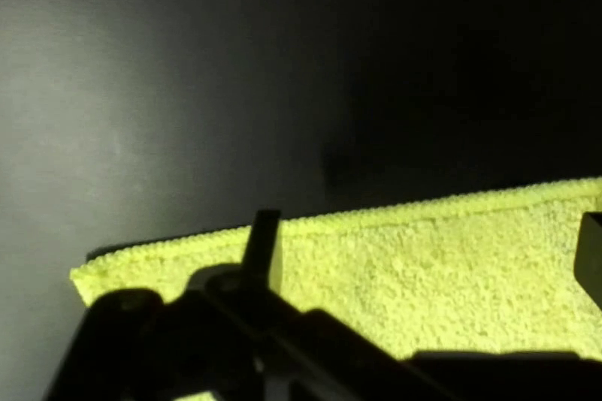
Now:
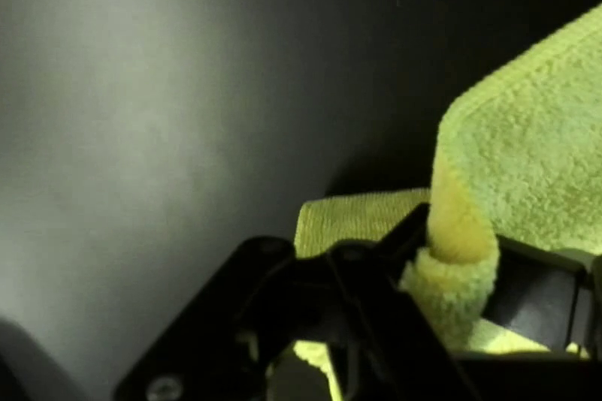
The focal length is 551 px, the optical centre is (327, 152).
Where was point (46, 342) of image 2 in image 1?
out of view
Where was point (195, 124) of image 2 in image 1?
out of view
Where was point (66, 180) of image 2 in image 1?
out of view
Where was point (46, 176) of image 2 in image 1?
out of view
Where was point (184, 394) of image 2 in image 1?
on the gripper
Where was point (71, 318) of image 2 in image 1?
out of view
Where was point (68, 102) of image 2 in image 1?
out of view
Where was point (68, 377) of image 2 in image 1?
out of view
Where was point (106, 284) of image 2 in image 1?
out of view
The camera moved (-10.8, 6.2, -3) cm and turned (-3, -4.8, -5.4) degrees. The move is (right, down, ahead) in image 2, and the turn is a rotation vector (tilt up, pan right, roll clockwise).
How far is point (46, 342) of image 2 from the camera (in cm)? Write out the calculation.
Match in image 1: out of view, so can't triangulate
Depth ≈ 35.9 cm
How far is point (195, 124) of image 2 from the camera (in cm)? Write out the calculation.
Match in image 1: out of view, so can't triangulate
Depth ≈ 27.2 cm
